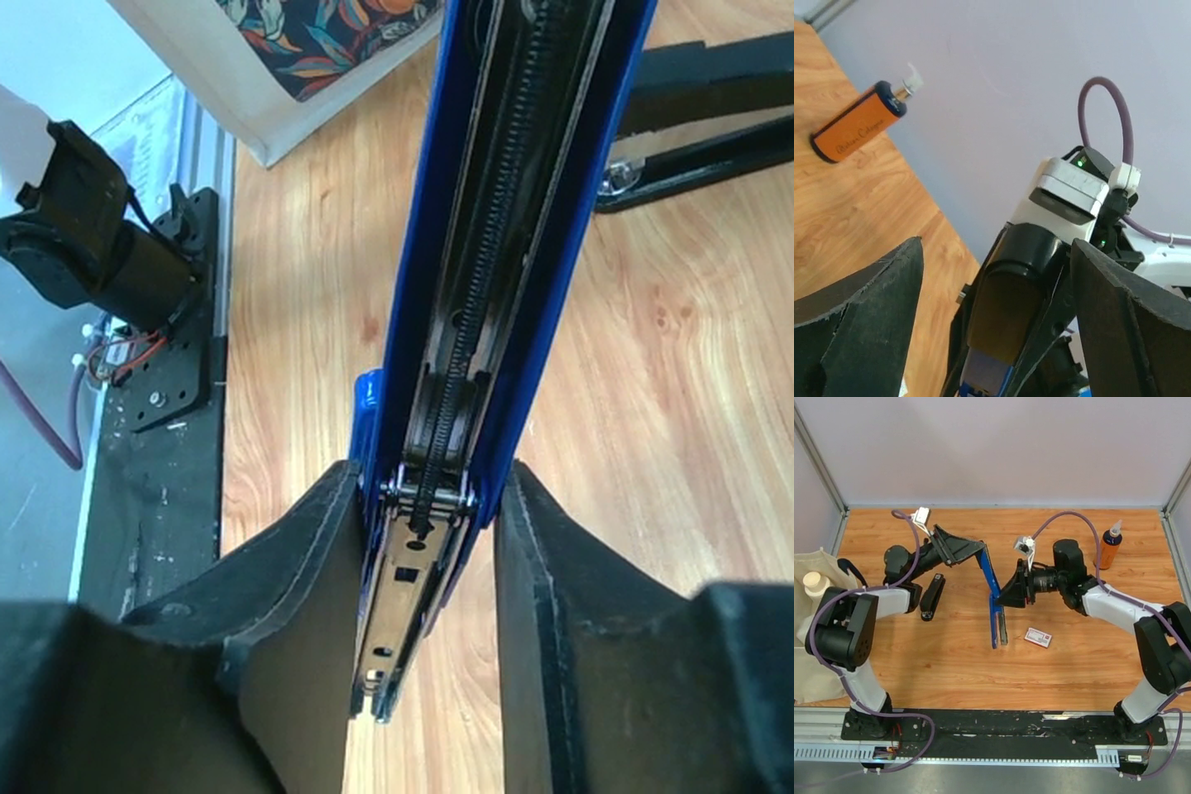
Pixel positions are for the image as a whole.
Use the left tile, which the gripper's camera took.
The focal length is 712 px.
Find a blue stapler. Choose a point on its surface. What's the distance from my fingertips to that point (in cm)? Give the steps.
Where the fingertips would meet: pixel (395, 479), depth ≈ 14.9 cm
Blue stapler: pixel (510, 215), depth ≈ 9.4 cm
Forward = object depth - fingertip depth = 9.4 - 14.9 = -5.5 cm
Right of the fingertips ≈ 1.7 cm
Down from the fingertips ≈ -4.1 cm
Distance = sqrt(forward^2 + right^2 + down^2) = sqrt((-5.5)^2 + 1.7^2 + (-4.1)^2) = 7.1 cm
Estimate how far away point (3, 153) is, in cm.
37.1
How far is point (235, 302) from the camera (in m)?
0.49
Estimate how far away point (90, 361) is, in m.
0.55
